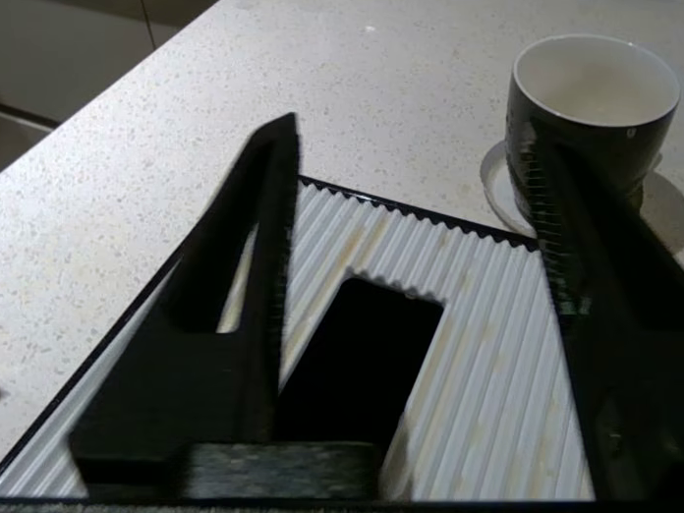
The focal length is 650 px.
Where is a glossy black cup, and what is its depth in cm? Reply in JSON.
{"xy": [595, 85], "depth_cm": 39.5}
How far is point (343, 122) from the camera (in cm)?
49.1
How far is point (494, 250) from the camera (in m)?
0.195
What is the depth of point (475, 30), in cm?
58.9
